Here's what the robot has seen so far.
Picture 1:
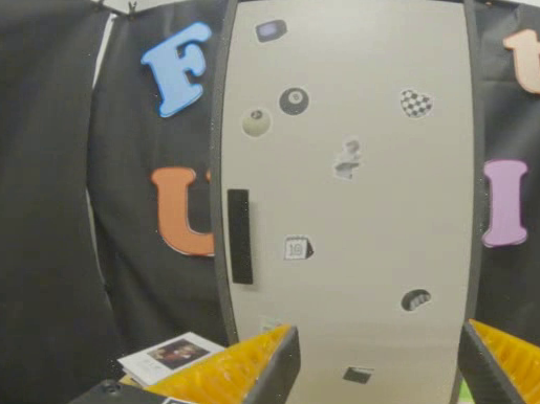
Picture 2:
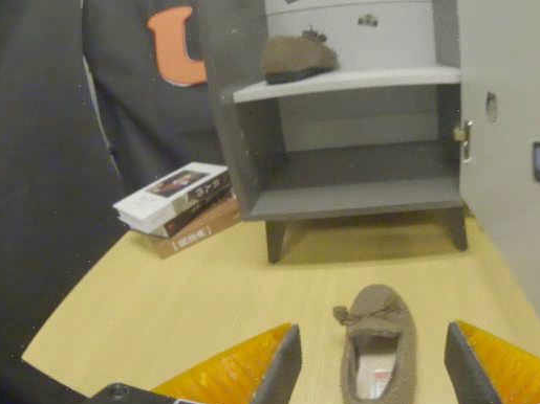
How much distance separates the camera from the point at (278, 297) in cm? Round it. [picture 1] 49
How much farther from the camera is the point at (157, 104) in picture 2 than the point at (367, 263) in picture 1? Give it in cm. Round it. 51
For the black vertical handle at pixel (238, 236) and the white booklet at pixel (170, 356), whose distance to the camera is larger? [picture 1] white booklet
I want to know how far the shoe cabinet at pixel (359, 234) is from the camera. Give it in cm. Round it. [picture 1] 45
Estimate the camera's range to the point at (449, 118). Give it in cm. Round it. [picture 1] 40
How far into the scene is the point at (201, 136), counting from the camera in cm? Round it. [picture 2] 97
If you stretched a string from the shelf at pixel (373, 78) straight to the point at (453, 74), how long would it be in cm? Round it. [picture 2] 12
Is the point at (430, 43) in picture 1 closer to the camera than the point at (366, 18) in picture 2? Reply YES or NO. YES
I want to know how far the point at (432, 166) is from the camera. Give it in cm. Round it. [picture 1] 42
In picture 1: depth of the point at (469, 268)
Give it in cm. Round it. 41
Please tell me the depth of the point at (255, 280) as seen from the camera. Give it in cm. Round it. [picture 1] 49
